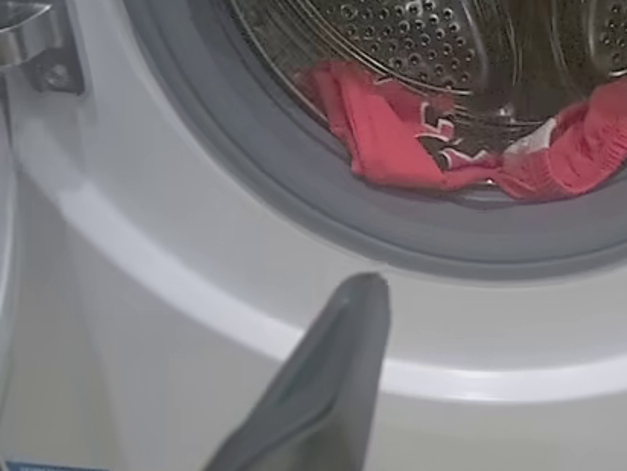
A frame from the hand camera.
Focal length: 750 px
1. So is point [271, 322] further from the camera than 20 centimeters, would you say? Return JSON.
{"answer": true}
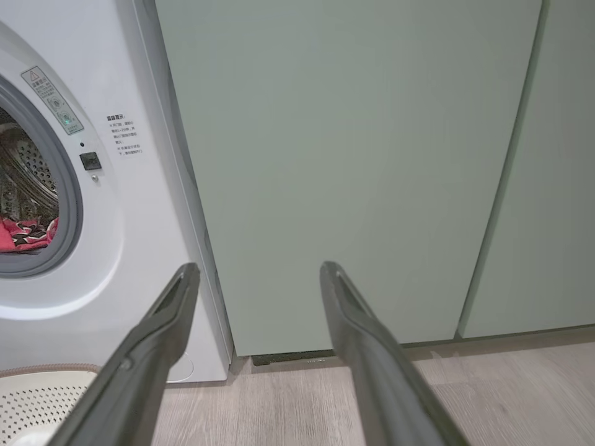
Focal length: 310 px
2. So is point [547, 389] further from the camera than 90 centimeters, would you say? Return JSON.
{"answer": false}
